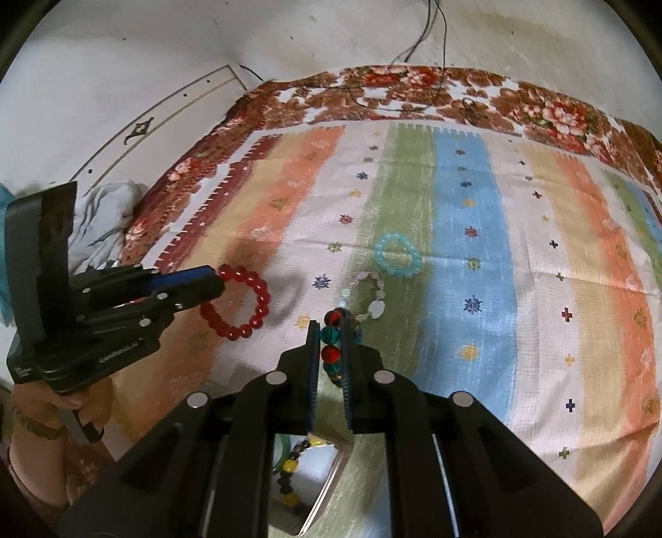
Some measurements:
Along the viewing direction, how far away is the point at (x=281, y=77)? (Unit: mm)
931
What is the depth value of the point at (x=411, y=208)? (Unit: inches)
14.8
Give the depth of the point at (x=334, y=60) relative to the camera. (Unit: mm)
796
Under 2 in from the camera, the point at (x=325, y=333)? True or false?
false
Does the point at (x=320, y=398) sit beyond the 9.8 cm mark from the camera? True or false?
true
